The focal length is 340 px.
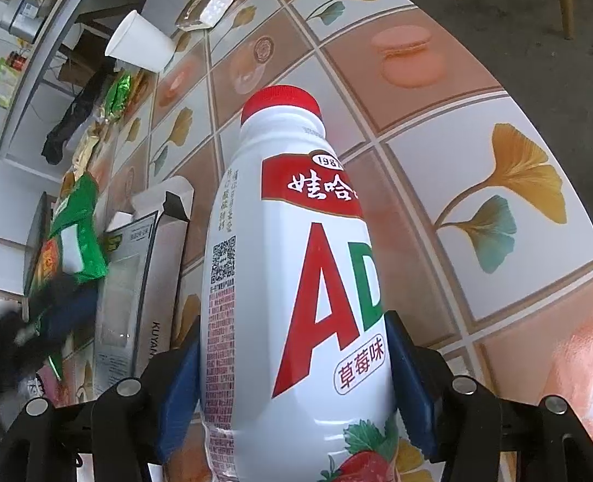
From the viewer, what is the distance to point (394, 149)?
0.477ft

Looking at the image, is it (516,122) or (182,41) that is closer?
(516,122)

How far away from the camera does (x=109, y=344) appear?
8.06 inches

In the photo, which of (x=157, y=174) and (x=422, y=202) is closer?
(x=422, y=202)

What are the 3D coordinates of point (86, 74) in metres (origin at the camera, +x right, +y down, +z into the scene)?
(-1.182, -0.940, 1.457)

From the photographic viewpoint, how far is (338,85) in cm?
17.8

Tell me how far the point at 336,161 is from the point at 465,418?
0.098 m

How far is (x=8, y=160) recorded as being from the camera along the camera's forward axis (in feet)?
3.449

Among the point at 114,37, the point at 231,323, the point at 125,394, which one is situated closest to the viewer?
the point at 125,394

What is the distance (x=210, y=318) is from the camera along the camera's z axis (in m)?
0.100

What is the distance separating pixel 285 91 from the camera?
0.144 meters

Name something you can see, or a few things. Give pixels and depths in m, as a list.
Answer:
- tiled bench (505,184): 0.118 m
- white red-capped bottle (298,293): 0.093 m

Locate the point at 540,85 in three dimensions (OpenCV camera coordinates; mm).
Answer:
(516, -327, 516)

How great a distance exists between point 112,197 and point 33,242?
1236 mm

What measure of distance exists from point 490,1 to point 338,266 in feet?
3.205

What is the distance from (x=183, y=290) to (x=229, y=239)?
0.119 metres

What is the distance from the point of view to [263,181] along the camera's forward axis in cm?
11.2

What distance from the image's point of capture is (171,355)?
3.63 inches
